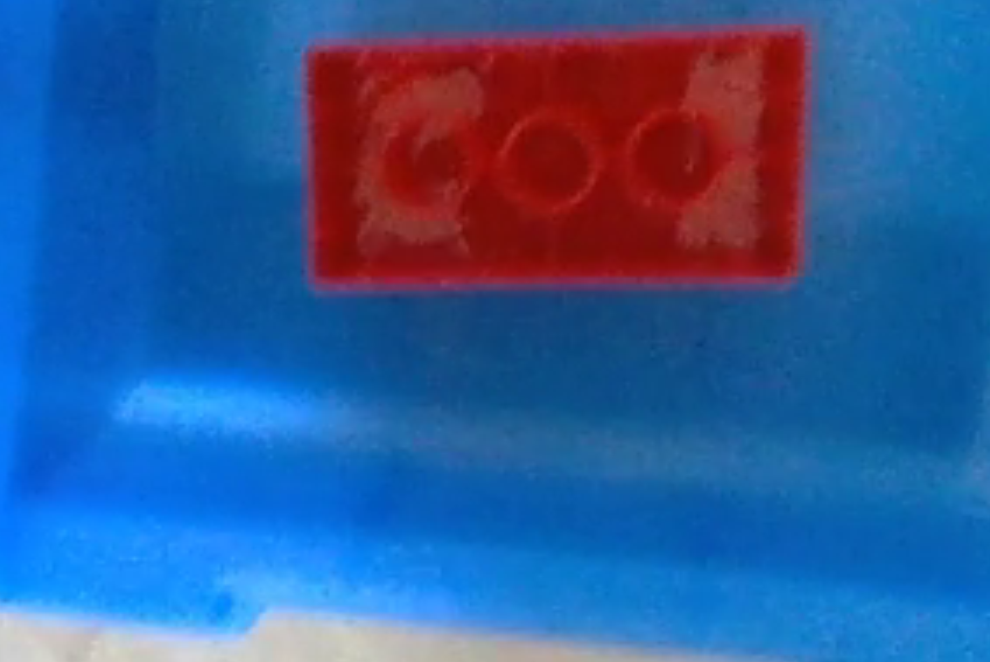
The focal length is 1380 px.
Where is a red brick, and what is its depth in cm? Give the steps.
Location: (550, 162)
Endpoints: (305, 162), (802, 155)
Size in pixels = sqrt((802 - 305)**2 + (162 - 155)**2) = 497 px
Physical size ~ 6.4 cm
Depth = focal length * physical size / size in pixels = 1380 * 6.4 / 497 = 17.8 cm
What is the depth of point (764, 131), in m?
0.174
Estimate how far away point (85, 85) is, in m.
0.180
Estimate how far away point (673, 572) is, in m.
0.159
